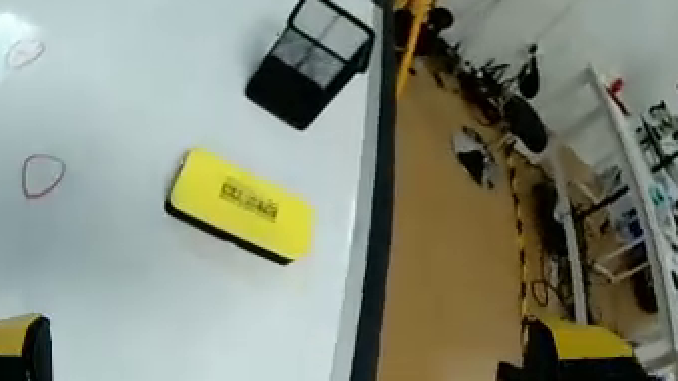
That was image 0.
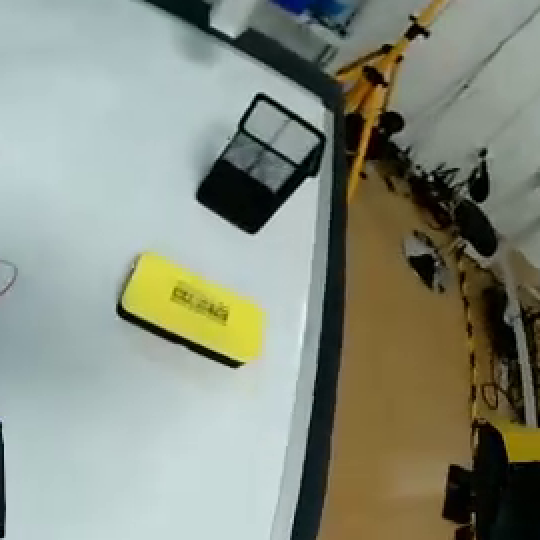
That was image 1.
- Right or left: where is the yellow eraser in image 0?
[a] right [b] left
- [b]
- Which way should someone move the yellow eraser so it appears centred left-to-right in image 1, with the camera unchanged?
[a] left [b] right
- [b]
